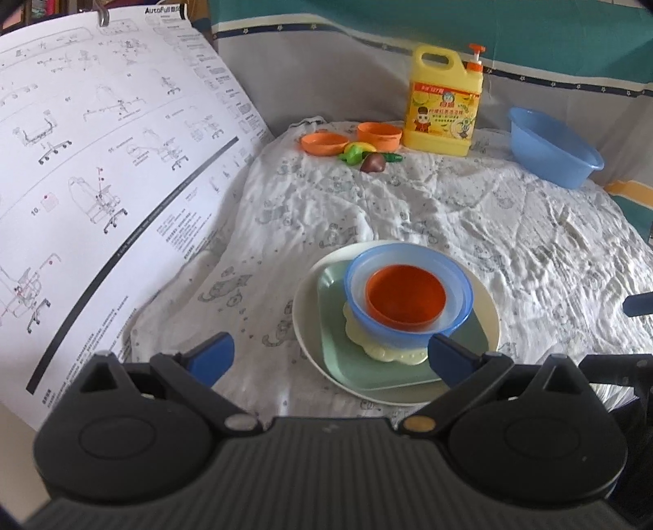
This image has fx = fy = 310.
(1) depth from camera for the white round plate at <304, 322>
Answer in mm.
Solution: Roughly 257 mm from the viewpoint.
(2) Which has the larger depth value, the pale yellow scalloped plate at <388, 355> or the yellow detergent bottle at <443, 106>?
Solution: the yellow detergent bottle
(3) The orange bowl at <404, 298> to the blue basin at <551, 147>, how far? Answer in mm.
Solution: I get 521 mm.
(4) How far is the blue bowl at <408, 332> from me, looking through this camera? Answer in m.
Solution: That's 0.205 m.
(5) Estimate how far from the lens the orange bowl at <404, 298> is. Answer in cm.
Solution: Roughly 25.0 cm.
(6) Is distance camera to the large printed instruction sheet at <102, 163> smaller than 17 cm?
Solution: Nope.
